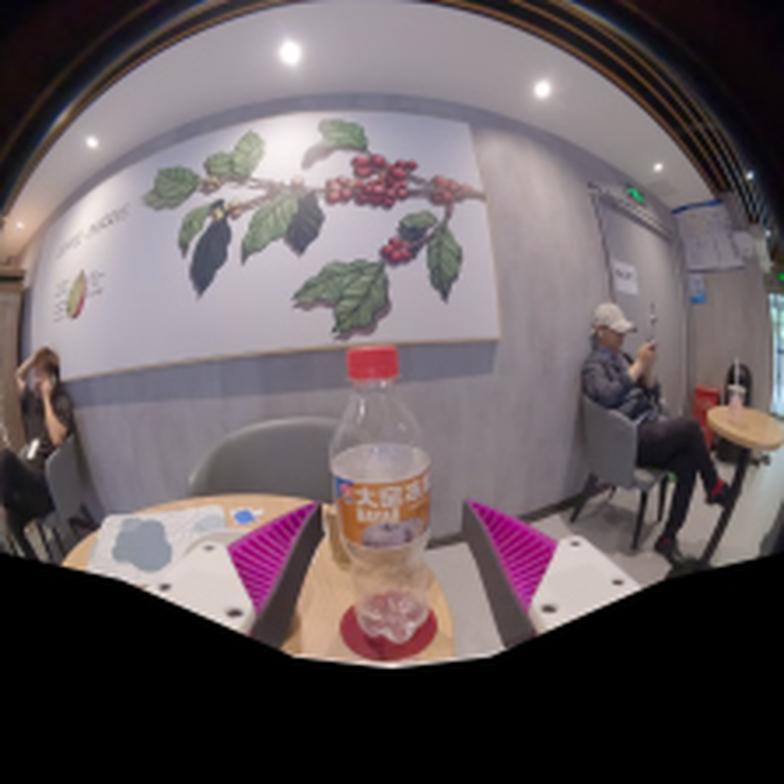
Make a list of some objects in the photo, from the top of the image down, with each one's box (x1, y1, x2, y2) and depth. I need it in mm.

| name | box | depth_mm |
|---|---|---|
| coffee plant wall picture | [46, 112, 500, 368] | 1109 |
| white paper sheet | [612, 259, 637, 294] | 1518 |
| beige baseball cap | [592, 301, 637, 332] | 1310 |
| clear plastic bottle | [329, 346, 430, 644] | 160 |
| gray chair | [570, 396, 668, 550] | 1153 |
| gray chair | [189, 416, 336, 504] | 1063 |
| round wooden table | [63, 494, 455, 665] | 277 |
| red round coaster | [340, 606, 438, 662] | 196 |

